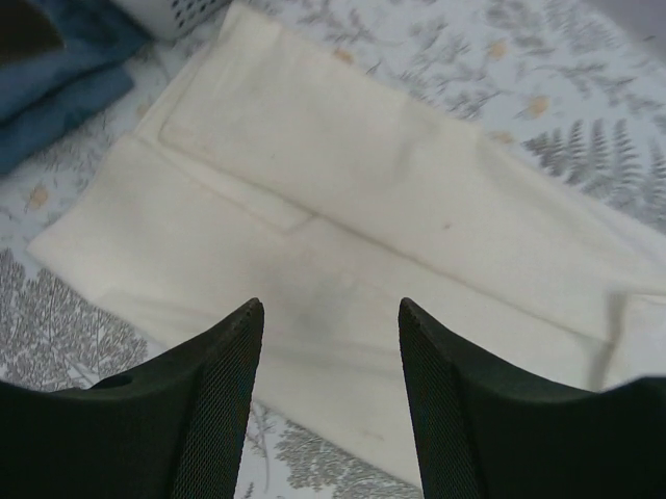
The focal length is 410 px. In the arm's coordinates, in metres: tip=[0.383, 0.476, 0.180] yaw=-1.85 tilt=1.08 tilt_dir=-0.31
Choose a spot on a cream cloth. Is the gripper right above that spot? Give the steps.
Cream cloth: at (168, 241)
Going straight down, the gripper lands at: (321, 322)
Offset right in the image ≈ -0.112 m
Offset up in the image ≈ 0.057 m
Image right, in the arm's axes = (cos(yaw), sin(yaw)) = (cos(-1.85), sin(-1.85)) = (-0.276, -0.961)
Image up, in the arm's axes = (-sin(yaw), cos(yaw)) = (0.961, -0.276)
Move = offset right × image right + offset up × image up = -0.112 × (-0.276, -0.961) + 0.057 × (0.961, -0.276) = (0.086, 0.092) m
New position = tip + move = (0.383, 0.476) + (0.086, 0.092) = (0.469, 0.568) m
Length of the move = √(0.086² + 0.092²) = 0.126 m
Lined up (within 0.02 m)? 0.126 ≥ 0.02, so no
